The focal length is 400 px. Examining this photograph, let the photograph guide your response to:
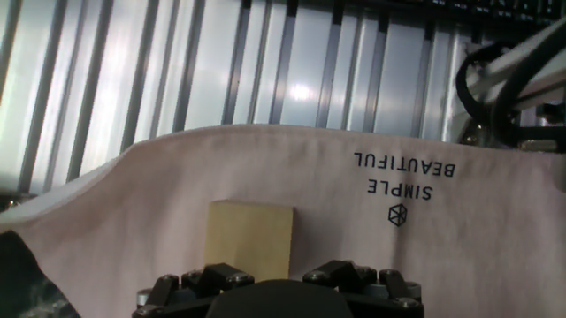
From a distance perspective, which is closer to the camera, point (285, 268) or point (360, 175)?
point (285, 268)

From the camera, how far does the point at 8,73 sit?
0.344m

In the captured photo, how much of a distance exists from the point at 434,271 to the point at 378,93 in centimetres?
15.4

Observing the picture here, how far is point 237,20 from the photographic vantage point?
34.7 cm

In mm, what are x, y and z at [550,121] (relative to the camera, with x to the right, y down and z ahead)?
(144, -19, 219)

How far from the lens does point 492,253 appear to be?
325 mm

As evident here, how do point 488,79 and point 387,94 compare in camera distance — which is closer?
point 488,79

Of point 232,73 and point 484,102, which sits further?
point 232,73

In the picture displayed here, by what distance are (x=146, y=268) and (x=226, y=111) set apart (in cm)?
14.6

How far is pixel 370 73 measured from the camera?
34.2cm

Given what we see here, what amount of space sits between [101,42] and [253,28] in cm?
13.2

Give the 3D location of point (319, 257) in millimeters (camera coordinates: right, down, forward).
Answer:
(28, 83, 326)

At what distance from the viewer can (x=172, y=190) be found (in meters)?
0.331

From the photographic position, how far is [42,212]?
0.910ft

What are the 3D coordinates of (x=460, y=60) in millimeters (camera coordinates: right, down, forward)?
(149, -81, 341)

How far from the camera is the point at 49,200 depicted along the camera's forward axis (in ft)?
0.954

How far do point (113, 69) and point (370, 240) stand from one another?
10.28 inches

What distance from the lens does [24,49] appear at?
1.135ft

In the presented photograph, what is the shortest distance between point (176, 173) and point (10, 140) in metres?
0.146

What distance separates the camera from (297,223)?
32.9 centimetres

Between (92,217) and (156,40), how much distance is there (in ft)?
0.523
